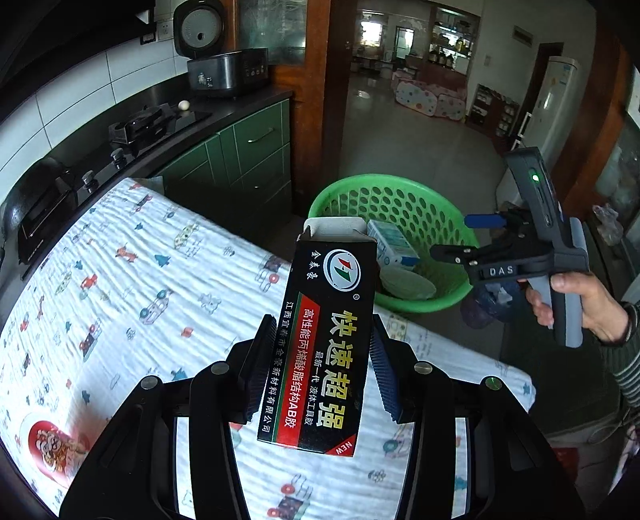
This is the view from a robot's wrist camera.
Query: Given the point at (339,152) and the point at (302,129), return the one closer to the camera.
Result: point at (302,129)
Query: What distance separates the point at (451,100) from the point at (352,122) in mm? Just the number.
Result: 1872
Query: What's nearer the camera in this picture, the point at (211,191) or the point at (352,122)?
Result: point at (211,191)
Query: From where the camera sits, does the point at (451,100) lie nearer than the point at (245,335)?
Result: No
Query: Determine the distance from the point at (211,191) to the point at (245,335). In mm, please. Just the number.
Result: 646
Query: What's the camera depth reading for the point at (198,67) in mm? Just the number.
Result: 636
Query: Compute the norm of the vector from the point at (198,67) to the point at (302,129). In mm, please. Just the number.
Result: 544
